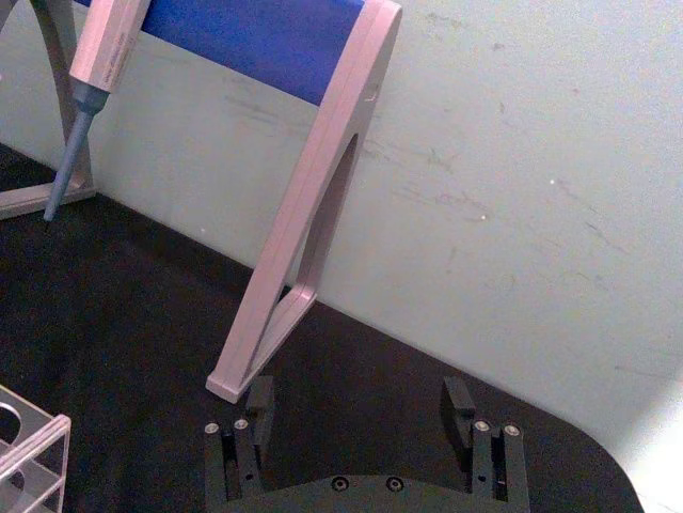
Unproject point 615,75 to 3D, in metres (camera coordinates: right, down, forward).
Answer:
(0.214, -0.141, 0.323)

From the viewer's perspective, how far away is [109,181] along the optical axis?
1.600 ft

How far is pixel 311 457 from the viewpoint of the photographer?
0.947ft

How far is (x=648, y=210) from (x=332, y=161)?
0.276 metres

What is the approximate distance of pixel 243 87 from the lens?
40.8 centimetres

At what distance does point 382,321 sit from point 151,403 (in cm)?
23.9

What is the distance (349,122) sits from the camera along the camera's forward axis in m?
0.260

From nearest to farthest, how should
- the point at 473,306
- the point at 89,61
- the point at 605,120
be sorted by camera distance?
the point at 89,61, the point at 605,120, the point at 473,306

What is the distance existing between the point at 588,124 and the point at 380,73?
18.8 cm

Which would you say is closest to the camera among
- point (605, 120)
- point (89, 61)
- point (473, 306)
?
point (89, 61)

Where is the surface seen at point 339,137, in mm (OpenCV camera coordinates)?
(0, -74, 259)

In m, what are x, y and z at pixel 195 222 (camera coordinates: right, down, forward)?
(-0.162, -0.039, 0.475)

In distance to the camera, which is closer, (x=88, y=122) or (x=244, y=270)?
(x=88, y=122)

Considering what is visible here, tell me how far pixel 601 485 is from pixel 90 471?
39.5cm

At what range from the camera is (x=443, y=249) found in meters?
0.403

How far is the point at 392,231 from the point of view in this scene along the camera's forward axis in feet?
1.346

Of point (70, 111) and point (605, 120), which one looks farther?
point (70, 111)

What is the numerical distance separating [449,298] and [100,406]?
307 mm

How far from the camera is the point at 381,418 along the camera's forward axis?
0.340 metres

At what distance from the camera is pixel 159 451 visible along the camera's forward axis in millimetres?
258

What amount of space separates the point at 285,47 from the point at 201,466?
0.267 metres

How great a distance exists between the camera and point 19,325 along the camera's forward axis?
300 mm
